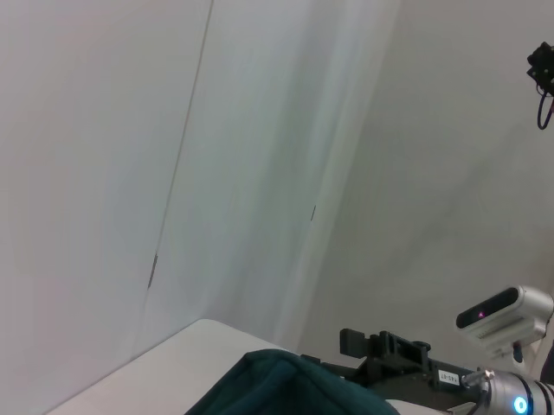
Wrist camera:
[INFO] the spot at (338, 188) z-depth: 1.613 meters
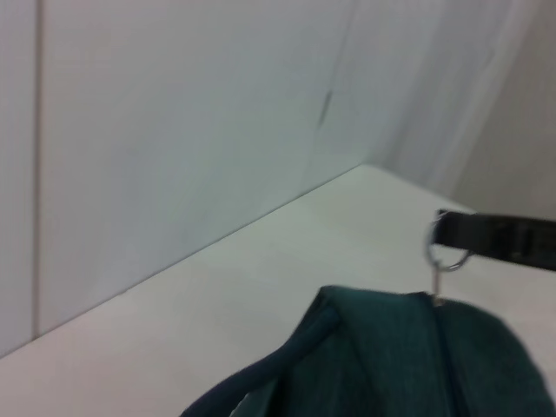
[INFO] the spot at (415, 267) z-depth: 0.638 meters
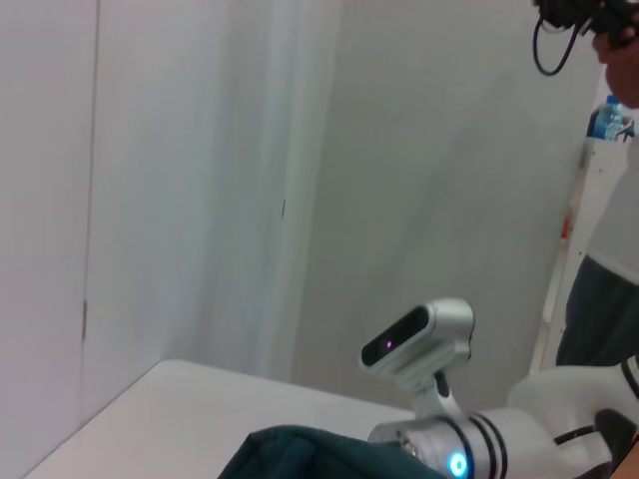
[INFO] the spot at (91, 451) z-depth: 0.647 meters
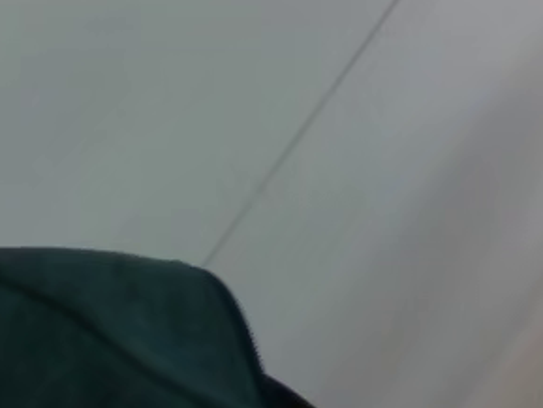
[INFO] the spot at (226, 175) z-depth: 0.703 meters
